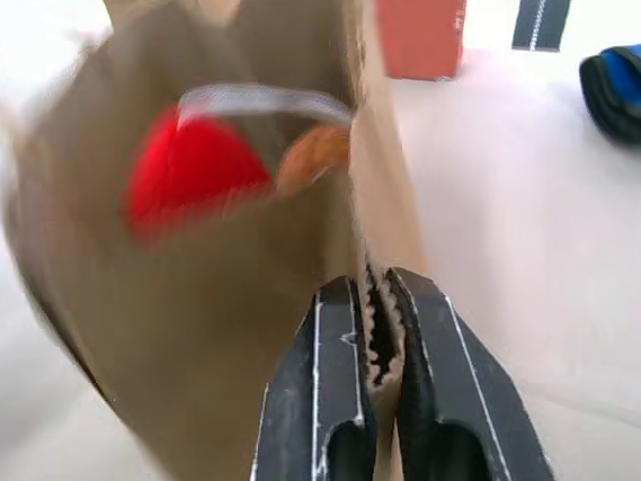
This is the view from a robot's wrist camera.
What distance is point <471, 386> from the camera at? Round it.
0.06 metres
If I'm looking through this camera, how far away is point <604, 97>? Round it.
0.34 metres
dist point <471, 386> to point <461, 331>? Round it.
0.01 metres
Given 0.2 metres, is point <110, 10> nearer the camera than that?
no
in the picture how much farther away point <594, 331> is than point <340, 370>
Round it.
0.15 metres
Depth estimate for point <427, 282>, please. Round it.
0.08 metres
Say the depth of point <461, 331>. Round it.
0.07 metres
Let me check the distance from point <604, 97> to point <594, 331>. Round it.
0.22 metres
